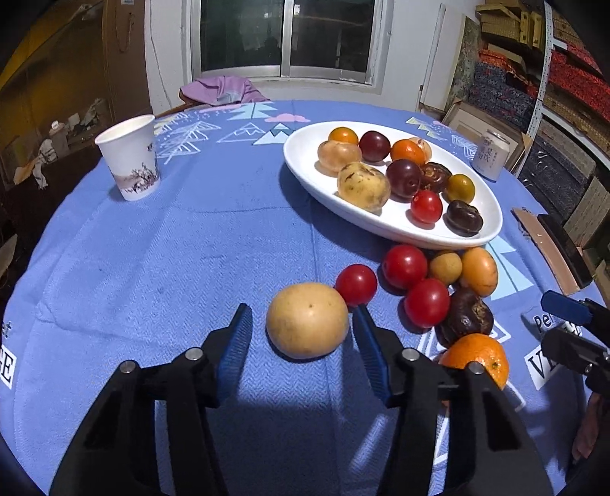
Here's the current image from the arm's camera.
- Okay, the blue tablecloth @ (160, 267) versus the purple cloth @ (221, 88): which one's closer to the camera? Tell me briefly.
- That's the blue tablecloth.
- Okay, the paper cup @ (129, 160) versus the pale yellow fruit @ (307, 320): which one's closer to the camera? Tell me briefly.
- That's the pale yellow fruit.
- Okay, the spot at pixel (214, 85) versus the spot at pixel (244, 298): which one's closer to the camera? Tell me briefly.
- That's the spot at pixel (244, 298).
